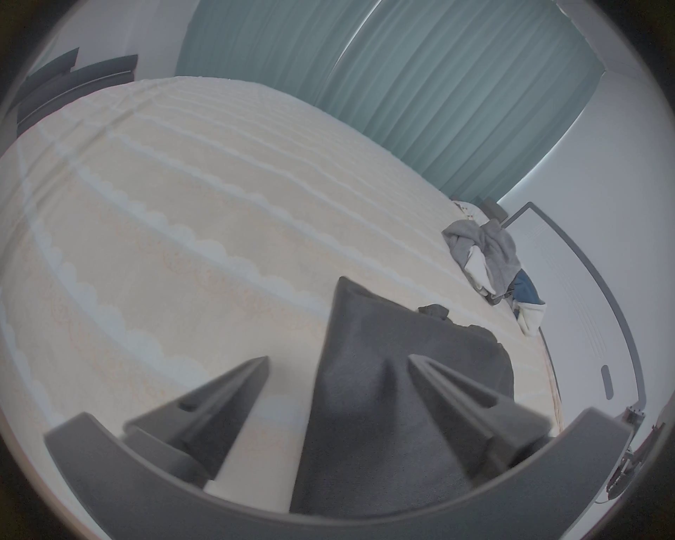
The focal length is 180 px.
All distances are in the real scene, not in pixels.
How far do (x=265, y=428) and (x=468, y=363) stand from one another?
20.1 cm

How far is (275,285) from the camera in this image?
0.13 meters

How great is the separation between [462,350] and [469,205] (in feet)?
4.18

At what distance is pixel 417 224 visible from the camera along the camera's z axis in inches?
14.48

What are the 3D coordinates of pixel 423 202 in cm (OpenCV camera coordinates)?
(28.4, -22.2, 54.2)

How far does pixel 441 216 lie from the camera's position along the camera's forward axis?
564mm

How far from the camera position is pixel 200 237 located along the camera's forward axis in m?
0.12

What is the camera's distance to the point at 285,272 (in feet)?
0.46

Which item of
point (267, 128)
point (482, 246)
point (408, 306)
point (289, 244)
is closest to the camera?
point (289, 244)

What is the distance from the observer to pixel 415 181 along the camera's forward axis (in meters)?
0.73

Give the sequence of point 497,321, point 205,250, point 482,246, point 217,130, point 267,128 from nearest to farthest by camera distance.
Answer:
point 205,250 < point 217,130 < point 267,128 < point 497,321 < point 482,246

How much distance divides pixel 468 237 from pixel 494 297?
16.1 centimetres

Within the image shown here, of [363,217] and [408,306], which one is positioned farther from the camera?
[363,217]

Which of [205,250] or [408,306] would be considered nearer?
[205,250]

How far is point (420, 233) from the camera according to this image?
0.35m

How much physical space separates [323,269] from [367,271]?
5.3cm

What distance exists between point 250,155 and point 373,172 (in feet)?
1.09

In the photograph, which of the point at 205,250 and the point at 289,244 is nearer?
the point at 205,250

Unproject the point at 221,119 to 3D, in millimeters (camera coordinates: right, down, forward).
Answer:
(-216, -284, 243)

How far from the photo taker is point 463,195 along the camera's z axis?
1.34 meters

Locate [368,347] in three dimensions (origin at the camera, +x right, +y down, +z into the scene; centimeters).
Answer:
(2.2, 5.3, 12.0)

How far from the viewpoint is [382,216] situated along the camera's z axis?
0.970 ft

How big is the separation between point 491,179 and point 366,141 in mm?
1231
